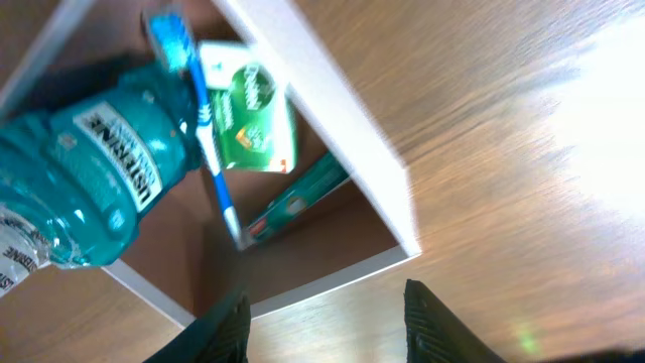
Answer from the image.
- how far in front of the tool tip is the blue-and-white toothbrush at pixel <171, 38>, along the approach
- 13.8 centimeters
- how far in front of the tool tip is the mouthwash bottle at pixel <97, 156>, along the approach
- 7.4 centimeters
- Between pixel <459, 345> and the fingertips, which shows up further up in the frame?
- the fingertips
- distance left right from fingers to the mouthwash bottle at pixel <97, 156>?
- left: 10.7 centimeters
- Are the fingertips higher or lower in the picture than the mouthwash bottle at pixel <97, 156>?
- lower
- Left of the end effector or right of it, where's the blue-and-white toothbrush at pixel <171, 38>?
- left
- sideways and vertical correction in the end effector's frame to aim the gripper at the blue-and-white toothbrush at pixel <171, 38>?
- left: 8.9 centimeters, up: 6.8 centimeters
